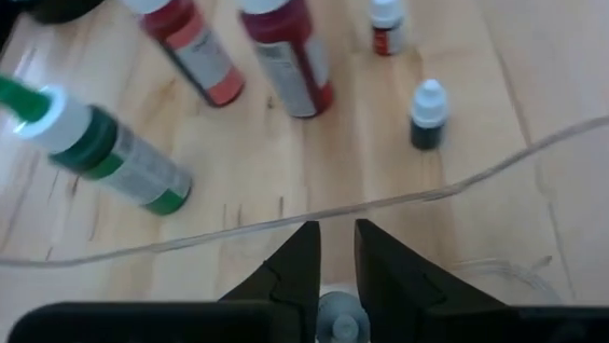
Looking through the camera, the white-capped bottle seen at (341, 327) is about 88mm away.
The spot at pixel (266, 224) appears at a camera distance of 206mm.
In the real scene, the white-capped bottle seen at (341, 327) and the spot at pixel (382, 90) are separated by 170mm, point to point.
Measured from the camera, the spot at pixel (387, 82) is 226mm away.
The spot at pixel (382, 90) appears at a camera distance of 225mm.
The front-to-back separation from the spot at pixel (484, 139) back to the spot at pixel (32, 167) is 87mm.
